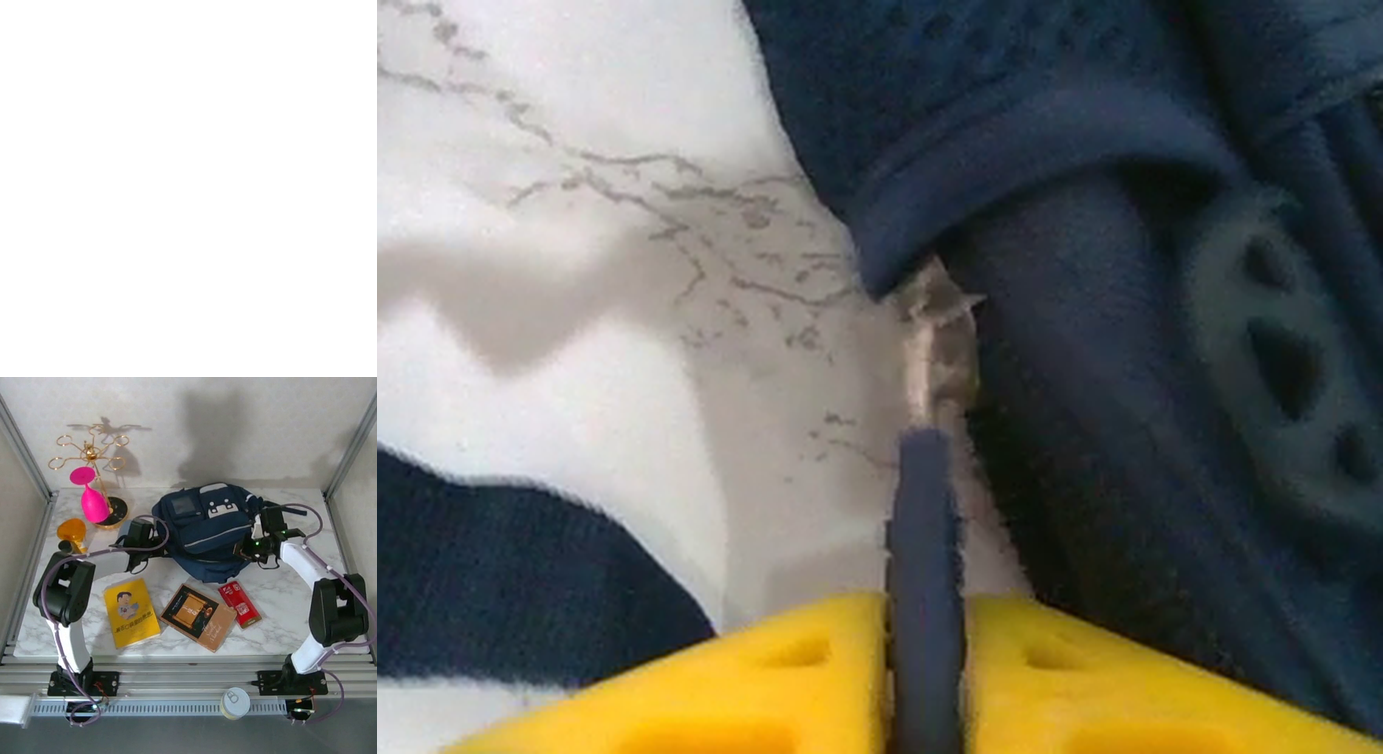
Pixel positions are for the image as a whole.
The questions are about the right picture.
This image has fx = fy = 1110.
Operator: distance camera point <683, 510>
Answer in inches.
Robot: 5.3
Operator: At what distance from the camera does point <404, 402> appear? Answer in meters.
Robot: 0.128
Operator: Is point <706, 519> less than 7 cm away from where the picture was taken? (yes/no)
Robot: no
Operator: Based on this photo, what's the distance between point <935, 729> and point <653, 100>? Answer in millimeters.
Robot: 96
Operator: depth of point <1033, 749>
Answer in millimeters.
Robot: 68
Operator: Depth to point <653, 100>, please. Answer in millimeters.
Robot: 142
